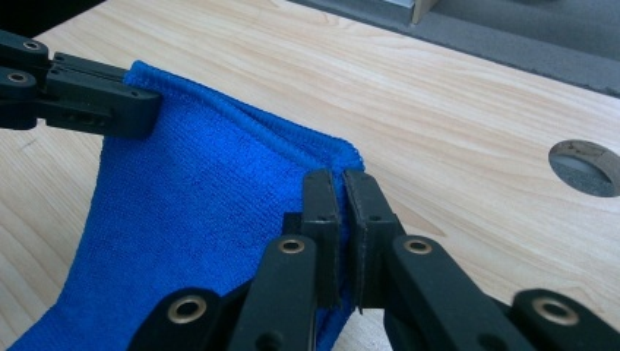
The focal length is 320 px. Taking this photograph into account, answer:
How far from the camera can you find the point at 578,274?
0.179 meters

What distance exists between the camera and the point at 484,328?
4.7 centimetres

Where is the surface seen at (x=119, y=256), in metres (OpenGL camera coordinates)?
(-0.085, -0.036, -0.141)

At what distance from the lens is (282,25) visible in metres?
0.350

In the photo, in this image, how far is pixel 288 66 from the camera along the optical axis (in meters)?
0.307

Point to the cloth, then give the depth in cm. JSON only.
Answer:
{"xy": [198, 220], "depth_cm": 11.9}

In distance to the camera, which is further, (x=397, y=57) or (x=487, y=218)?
(x=397, y=57)

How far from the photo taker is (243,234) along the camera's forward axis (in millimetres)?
107

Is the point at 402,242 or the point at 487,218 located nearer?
the point at 402,242

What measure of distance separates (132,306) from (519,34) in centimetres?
155.8

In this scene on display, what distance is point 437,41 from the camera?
1257mm

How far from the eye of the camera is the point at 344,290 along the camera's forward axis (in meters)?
0.084

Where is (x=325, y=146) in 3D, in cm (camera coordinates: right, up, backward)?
(0.5, 1.0, -10.9)

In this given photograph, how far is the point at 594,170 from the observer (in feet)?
0.718

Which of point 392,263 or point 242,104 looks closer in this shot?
point 392,263

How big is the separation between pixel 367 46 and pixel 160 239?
0.274m

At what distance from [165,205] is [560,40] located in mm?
1576

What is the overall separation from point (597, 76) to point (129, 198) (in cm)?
146.0
